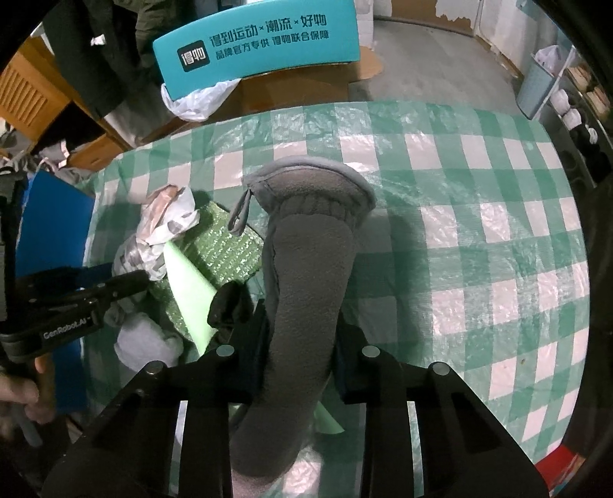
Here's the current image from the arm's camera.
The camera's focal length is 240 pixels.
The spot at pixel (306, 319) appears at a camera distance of 8.6cm.
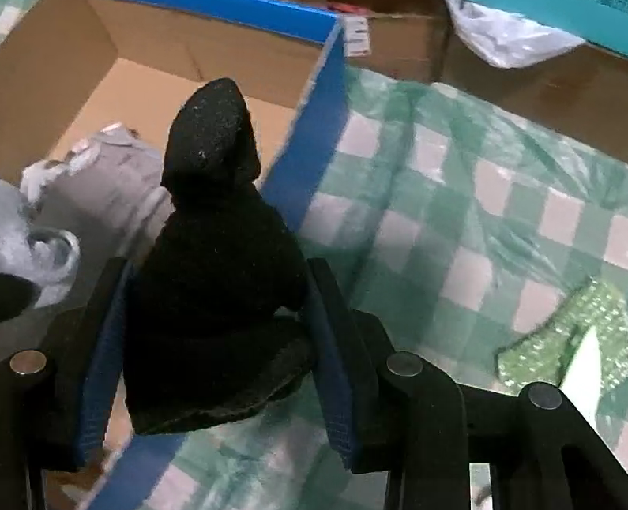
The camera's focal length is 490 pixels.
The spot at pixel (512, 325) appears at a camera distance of 30.4cm.
